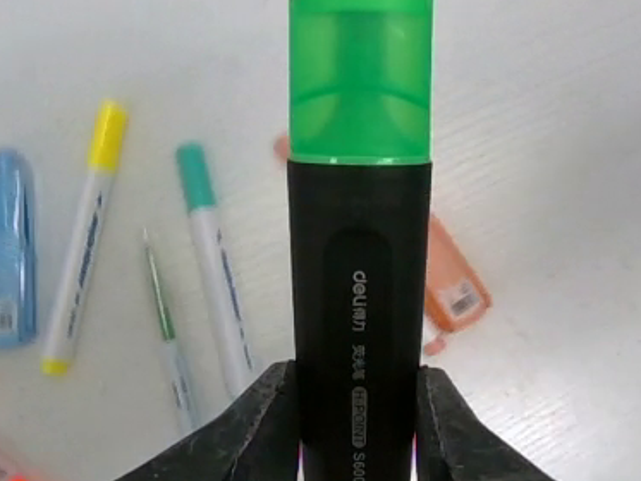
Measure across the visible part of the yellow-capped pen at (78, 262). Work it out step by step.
Physical size ≈ 12.3 cm
Opposite edges: (52, 375), (115, 104)
Size in pixels = √((115 - 52)² + (375 - 104)²) = 278 px
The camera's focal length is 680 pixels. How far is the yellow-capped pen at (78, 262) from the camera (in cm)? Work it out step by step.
Depth = focal length · physical size / size in pixels = 680 · 12.3 / 278 = 30.1 cm
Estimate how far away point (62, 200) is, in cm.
30.1
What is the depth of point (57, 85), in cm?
30.2
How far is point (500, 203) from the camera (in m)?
0.330
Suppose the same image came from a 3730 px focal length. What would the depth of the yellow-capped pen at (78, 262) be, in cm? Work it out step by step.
Depth = focal length · physical size / size in pixels = 3730 · 12.3 / 278 = 165.0 cm
